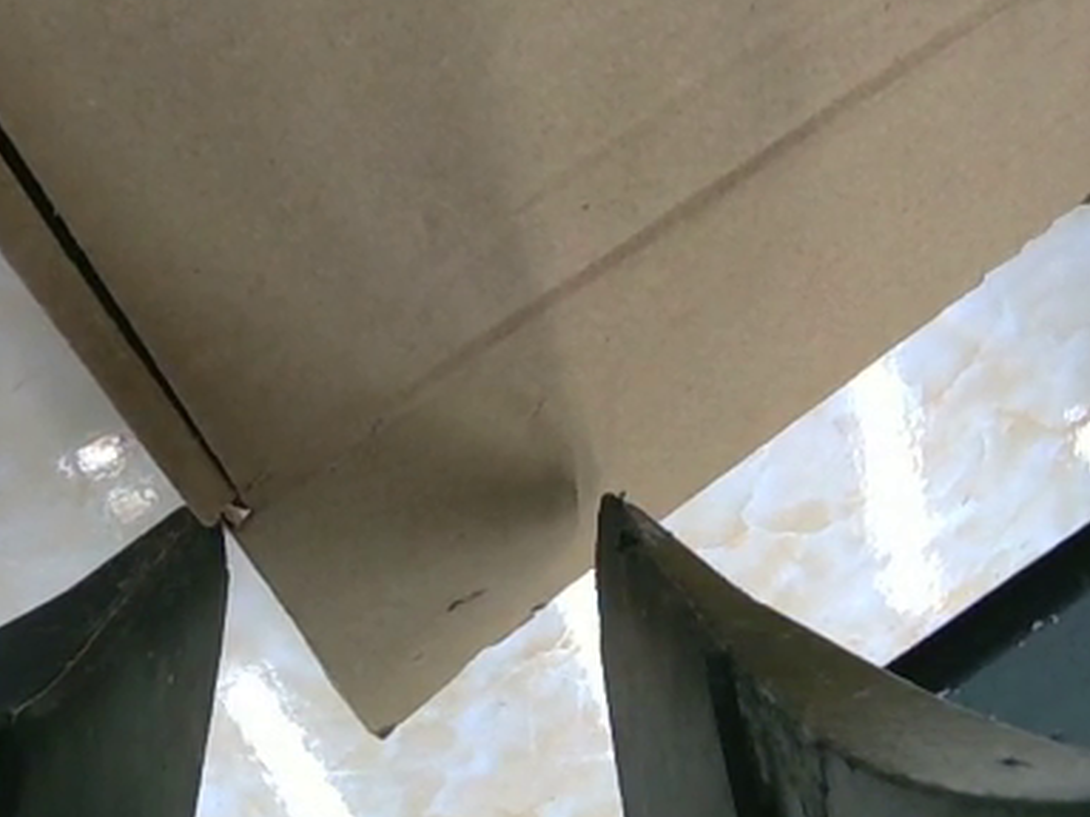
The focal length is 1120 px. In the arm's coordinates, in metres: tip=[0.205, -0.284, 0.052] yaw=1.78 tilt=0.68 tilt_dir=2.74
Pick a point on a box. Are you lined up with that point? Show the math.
Box: pixel (559, 46)
Spot straight below the gripper: (405, 532)
Offset right in the image ≈ 0.012 m
Offset up in the image ≈ 0.062 m
Image right, in the arm's axes = (cos(yaw), sin(yaw)) = (cos(1.78), sin(1.78)) = (-0.208, 0.978)
Image up, in the arm's axes = (-sin(yaw), cos(yaw)) = (-0.978, -0.208)
Move = offset right × image right + offset up × image up = 0.012 × (-0.208, 0.978) + 0.062 × (-0.978, -0.208) = (-0.063, -0.001) m
New position = tip + move = (0.205, -0.284) + (-0.063, -0.001) = (0.142, -0.285) m
Length of the move = √((-0.063)² + (-0.001)²) = 0.063 m
Lined up (within 0.02 m)? 0.063 ≥ 0.02, so no
